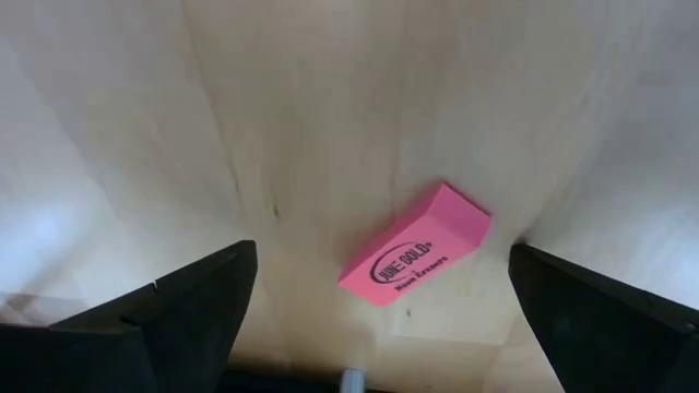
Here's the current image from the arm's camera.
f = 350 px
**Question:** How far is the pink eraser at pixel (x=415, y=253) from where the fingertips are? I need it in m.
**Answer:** Around 0.010 metres, I'd say.

